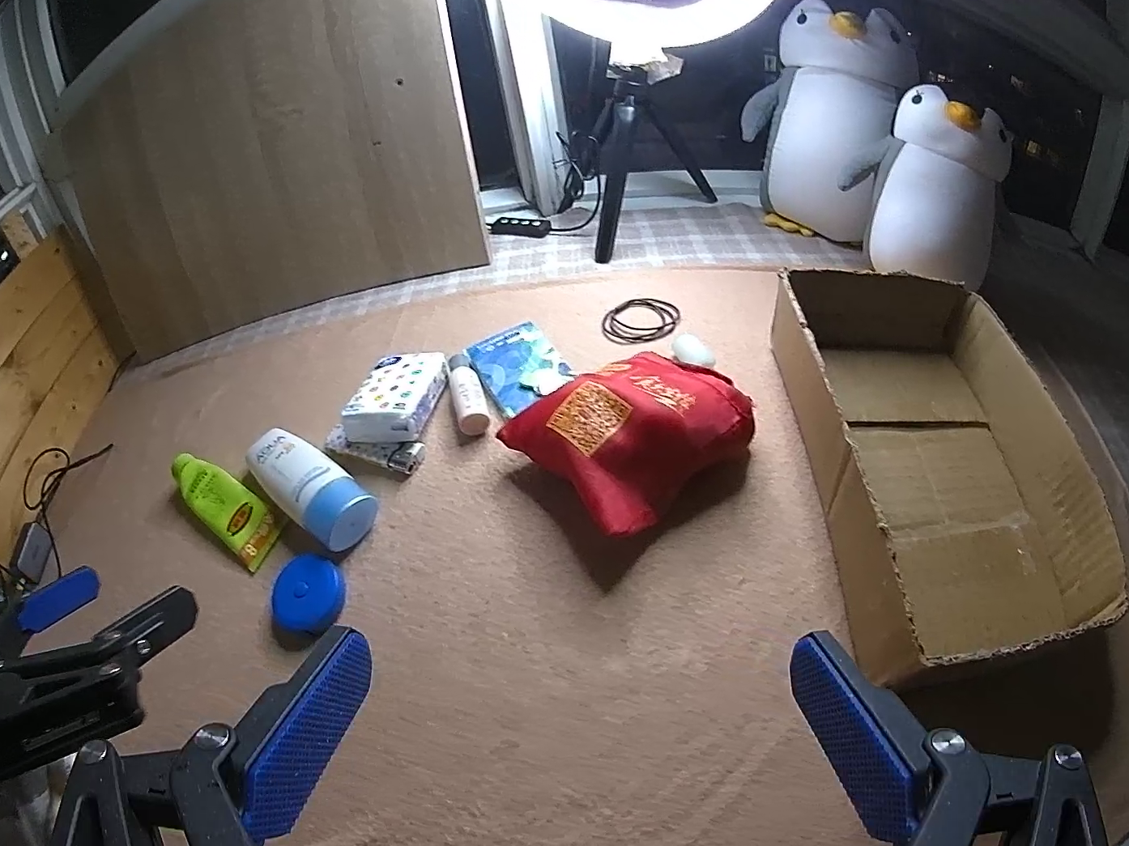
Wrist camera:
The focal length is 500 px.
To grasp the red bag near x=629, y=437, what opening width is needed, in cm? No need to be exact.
The red bag near x=629, y=437: about 11 cm.
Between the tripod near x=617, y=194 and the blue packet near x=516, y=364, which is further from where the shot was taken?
The more distant is the tripod.
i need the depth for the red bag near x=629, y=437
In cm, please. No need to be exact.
The red bag near x=629, y=437 sits about 25 cm away.
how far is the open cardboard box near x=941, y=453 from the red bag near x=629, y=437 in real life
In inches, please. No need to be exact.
My estimate is 8 in.
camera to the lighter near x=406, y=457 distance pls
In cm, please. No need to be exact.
The depth is 31 cm.
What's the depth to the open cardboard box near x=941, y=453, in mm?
It's about 262 mm away.
